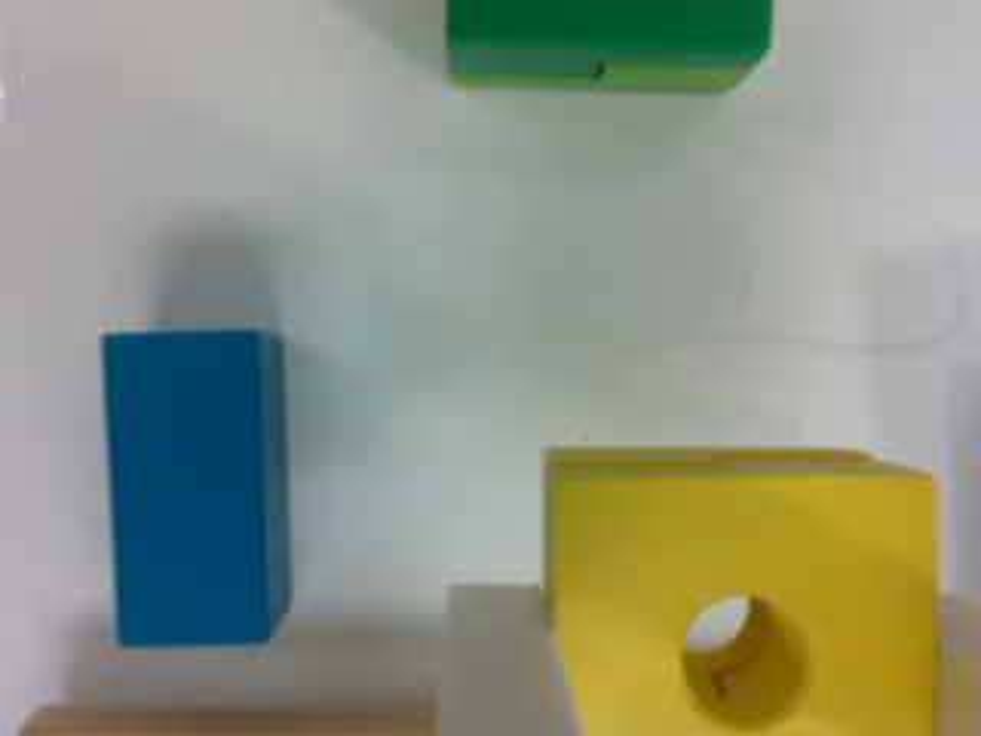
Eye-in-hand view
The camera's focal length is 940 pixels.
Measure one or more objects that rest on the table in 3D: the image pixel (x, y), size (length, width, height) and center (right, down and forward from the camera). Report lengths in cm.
- blue rectangular block: [194, 418], [5.9, 2.9, 2.9], [-5.6, 2.2, 19.2] cm

